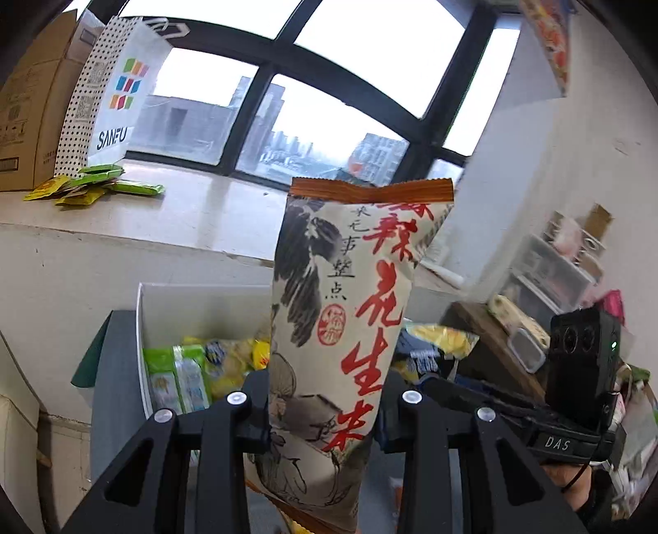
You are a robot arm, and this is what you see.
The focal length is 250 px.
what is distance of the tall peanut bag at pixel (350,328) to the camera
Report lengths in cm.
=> Looks like 7.1 cm.
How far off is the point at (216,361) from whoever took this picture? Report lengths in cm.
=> It's roughly 28.3 cm from the lens.
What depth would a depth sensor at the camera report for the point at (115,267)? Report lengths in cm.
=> 27.8 cm, roughly.
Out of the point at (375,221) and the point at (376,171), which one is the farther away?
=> My answer is the point at (376,171).
